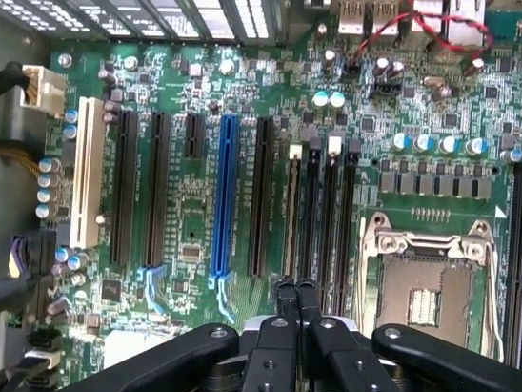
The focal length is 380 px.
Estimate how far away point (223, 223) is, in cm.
21.1
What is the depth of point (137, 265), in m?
0.223
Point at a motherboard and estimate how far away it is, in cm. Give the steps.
Location: (213, 173)
Opposite edges: (37, 212), (513, 183)
Apparent size = sqrt((513 - 37)**2 + (212 - 183)**2) = 477 px
Real size ~ 27.2 cm
Distance = focal length * real size / apparent size = 380 * 27.2 / 477 = 21.7 cm
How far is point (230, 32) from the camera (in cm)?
20.5
